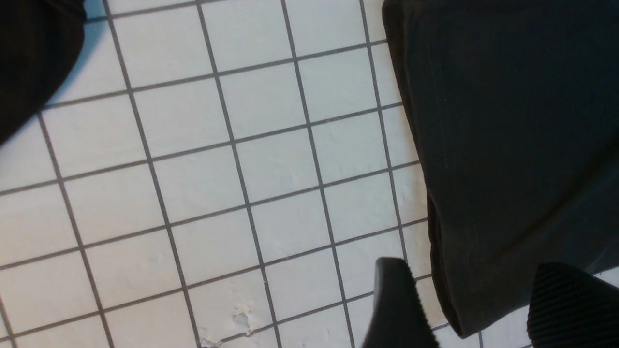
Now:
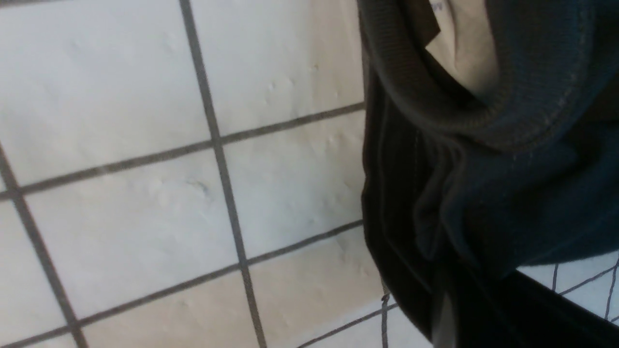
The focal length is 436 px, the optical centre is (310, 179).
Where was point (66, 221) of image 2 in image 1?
out of view
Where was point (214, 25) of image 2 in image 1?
[426, 292]
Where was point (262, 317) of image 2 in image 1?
out of view
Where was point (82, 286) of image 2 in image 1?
out of view
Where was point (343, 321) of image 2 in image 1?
out of view
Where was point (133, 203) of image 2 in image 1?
out of view
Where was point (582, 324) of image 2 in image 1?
on the gripper
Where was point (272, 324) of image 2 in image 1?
out of view
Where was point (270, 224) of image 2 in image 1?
out of view
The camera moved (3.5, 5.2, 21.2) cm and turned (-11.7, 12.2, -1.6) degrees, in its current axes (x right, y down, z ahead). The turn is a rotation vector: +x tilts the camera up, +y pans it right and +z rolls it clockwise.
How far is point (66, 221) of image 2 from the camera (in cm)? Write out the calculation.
Match in image 1: out of view, so can't triangulate
Depth ~ 10.7 cm
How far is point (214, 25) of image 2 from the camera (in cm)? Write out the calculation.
Match in image 1: (426, 292)
Lens distortion: small
Corrected for the turn = (426, 292) rotated by (11.7, -12.2, 1.6) degrees = (326, 200)
Shift in y = 200 - 25 = 175 px
Pixels from centre = 200 - 179 = 21 px
Depth = (focal length * move down - pixels from centre * move ahead) / shift = (436 * 5.2 - 21 * 21.2) / 175 = (2267.2 - 445.2) / 175 = 1822 / 175 = 10.4 cm
